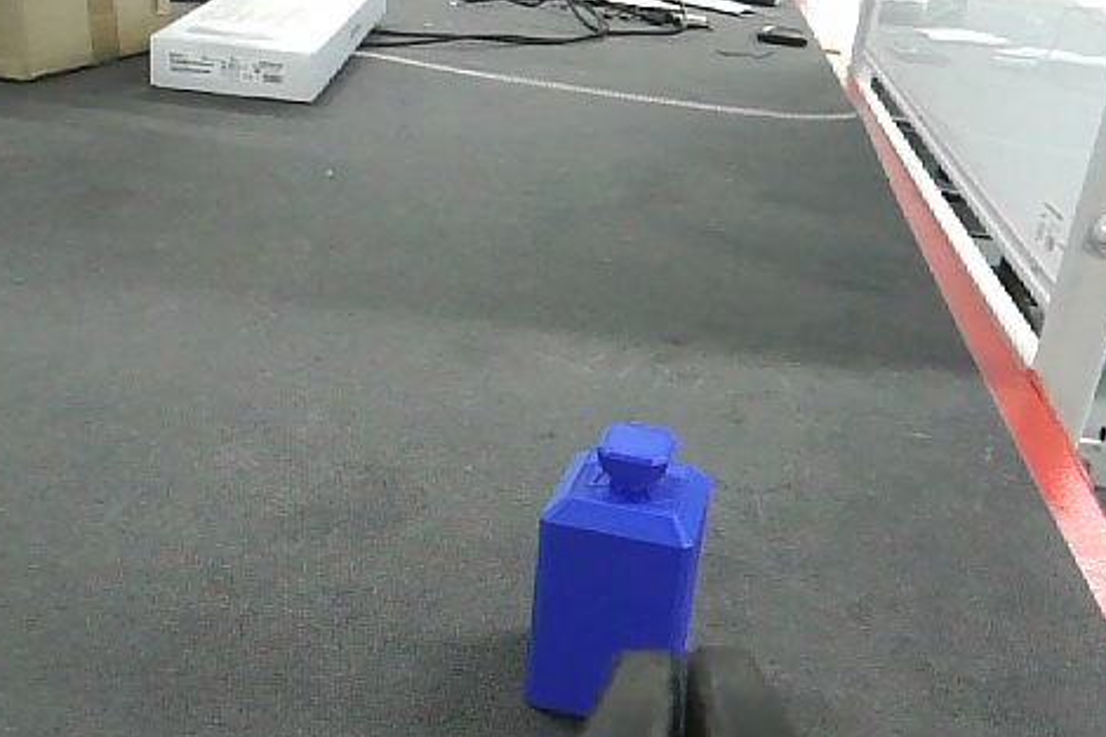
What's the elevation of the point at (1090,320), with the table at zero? 3.6 cm
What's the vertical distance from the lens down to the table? 24.1 cm
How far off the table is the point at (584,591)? 4.8 cm
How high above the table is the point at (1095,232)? 8.6 cm
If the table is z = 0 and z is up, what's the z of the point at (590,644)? 3.1 cm
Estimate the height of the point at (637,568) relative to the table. 5.9 cm
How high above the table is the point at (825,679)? 0.0 cm
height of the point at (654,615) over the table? 4.5 cm
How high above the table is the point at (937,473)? 0.0 cm
